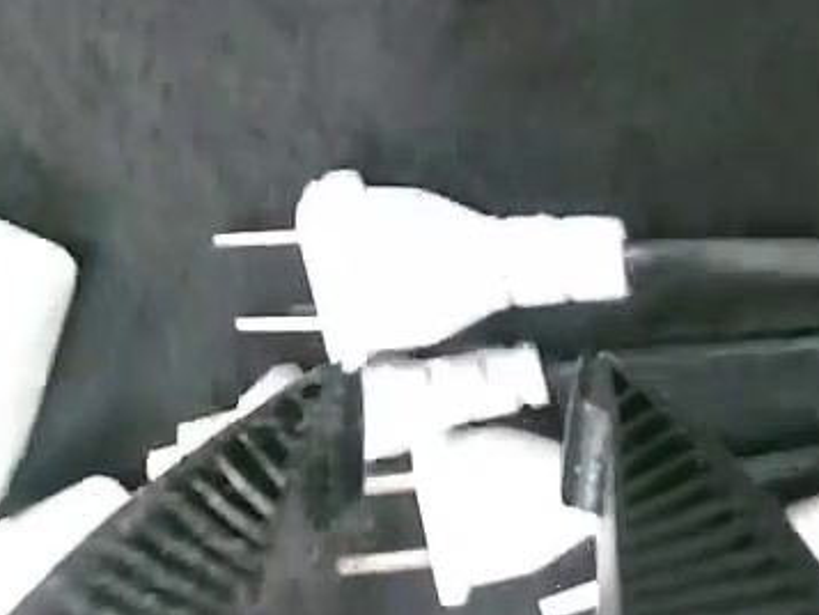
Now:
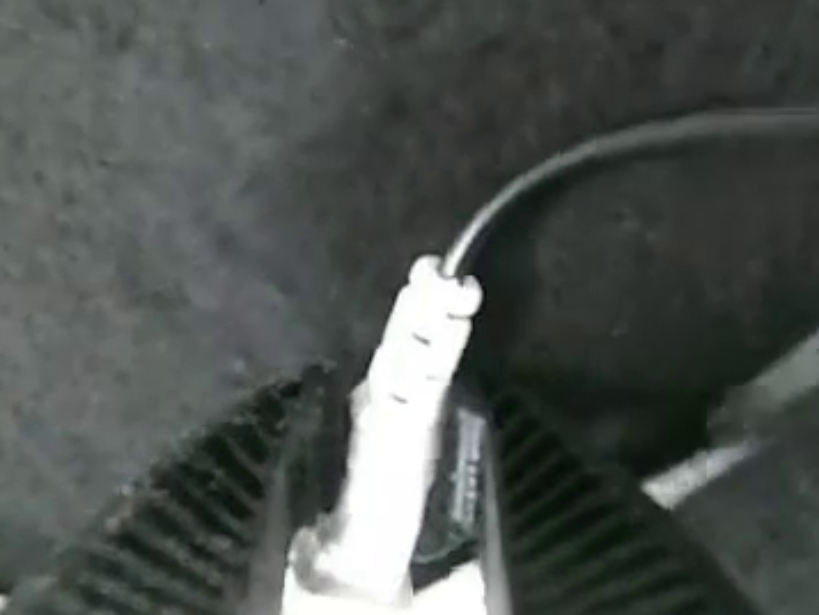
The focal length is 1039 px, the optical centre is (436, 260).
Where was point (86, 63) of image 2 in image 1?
out of view
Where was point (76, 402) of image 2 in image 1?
[92, 10]
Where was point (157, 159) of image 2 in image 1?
out of view
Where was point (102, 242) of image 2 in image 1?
out of view
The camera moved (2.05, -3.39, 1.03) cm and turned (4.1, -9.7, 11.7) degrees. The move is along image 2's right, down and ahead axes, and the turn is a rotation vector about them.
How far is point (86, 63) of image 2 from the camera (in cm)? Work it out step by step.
In image 1: out of view, so can't triangulate
Estimated depth ≈ 11.7 cm
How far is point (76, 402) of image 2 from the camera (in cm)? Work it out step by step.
In image 1: (92, 10)
Lens distortion: small
Without the rotation = (92, 10) rotated by (-4.1, 9.7, -11.7) degrees = (247, 149)
Shift in y = 149 - 402 = -253 px
Pixels from centre = 149 - 260 = -111 px
Depth = (focal length * move down - pixels from centre * move ahead) / shift = (1039 * (-3.39) - (-111) * 1.03) / (-253) = (-3522.21 - (-114.33)) / (-253) = -3407.88 / (-253) = 13.5 cm
